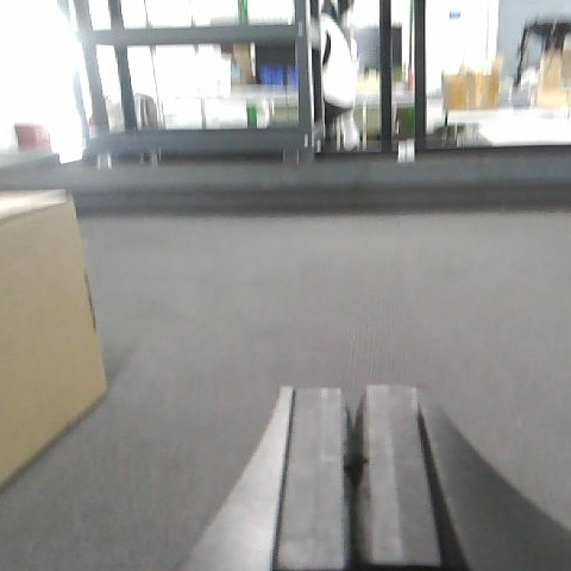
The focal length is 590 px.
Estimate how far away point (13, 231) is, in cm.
36.9
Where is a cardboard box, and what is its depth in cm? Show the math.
Position in the image: (33, 353)
Edge pixels: (36, 193), (36, 455)
Apparent span = 455 - 193 = 262 px
Real span ≈ 18.0 cm
Depth = focal length × real span / apparent span = 590 × 18.0 / 262 = 40.5 cm
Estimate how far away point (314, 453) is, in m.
0.090
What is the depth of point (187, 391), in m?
0.461
